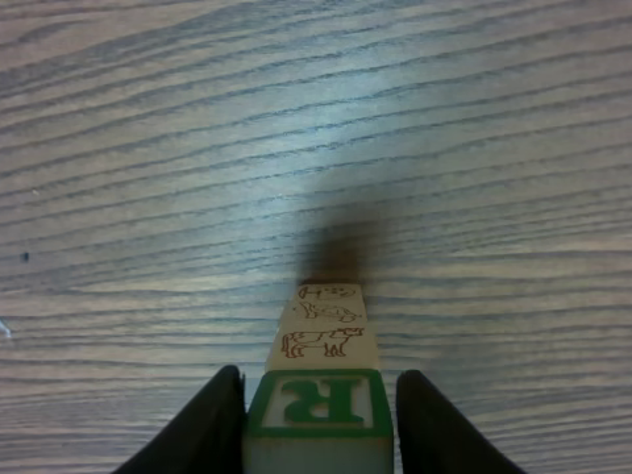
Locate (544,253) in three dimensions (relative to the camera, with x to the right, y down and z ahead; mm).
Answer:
(105, 8, 191)

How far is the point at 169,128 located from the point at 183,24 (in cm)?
4.6

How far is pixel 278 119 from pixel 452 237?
9.5 cm

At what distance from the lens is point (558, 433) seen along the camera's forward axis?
202 millimetres

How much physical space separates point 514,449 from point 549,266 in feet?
0.300

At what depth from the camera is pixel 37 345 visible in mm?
211

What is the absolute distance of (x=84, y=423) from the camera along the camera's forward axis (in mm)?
214

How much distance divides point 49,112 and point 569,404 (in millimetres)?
279

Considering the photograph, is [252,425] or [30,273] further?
[30,273]

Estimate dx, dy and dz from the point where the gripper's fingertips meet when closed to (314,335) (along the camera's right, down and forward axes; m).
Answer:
(-0.004, -0.005, 0.035)

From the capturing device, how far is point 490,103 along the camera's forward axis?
18.5cm

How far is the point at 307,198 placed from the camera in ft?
0.638

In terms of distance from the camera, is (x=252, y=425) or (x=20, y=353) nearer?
(x=252, y=425)

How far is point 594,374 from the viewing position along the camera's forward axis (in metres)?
0.197

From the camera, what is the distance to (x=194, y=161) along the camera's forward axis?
0.195 meters

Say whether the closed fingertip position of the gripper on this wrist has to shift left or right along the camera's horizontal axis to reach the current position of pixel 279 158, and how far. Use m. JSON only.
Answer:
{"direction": "left", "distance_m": 0.019}

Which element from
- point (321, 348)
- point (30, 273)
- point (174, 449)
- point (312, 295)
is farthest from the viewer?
point (30, 273)

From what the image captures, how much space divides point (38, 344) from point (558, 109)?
26.6 cm

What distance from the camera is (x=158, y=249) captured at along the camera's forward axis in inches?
7.92

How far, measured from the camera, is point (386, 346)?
0.201 m

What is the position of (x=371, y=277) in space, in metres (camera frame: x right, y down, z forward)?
(0.026, 0.019, 0.197)

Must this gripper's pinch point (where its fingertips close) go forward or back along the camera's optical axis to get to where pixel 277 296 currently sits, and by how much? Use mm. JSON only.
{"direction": "forward", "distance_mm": 106}

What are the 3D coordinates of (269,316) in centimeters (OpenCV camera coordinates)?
(-2.2, 3.7, 20.2)

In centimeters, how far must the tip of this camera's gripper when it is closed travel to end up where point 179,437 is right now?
3.8

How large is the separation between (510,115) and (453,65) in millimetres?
33

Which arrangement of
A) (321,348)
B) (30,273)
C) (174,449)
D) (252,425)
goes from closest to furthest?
(174,449), (252,425), (321,348), (30,273)

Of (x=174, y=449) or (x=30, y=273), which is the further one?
(x=30, y=273)
